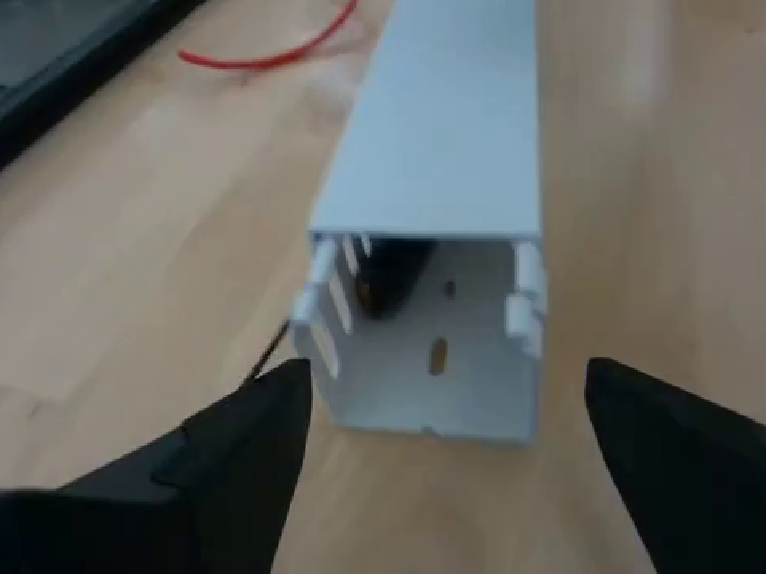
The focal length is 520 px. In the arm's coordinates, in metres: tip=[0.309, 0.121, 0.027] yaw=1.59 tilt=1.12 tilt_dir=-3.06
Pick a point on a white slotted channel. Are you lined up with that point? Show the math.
White slotted channel: at (444, 144)
Going straight down, the gripper lands at: (465, 447)
Error right in the image ≈ 0.002 m
Error up in the image ≈ 0.056 m
Image right, in the arm's axes = (cos(yaw), sin(yaw)) = (cos(1.59), sin(1.59)) = (-0.019, 1.000)
Image up, in the arm's axes = (-sin(yaw), cos(yaw)) = (-1.000, -0.019)
Move = error right × image right + error up × image up = 0.002 × (-0.019, 1.000) + 0.056 × (-1.000, -0.019) = (-0.056, 0.001) m
New position = tip + move = (0.309, 0.121) + (-0.056, 0.001) = (0.253, 0.122) m
Length of the move = √((-0.056)² + 0.001²) = 0.056 m
Lined up (within 0.02 m)? 0.056 ≥ 0.02, so no
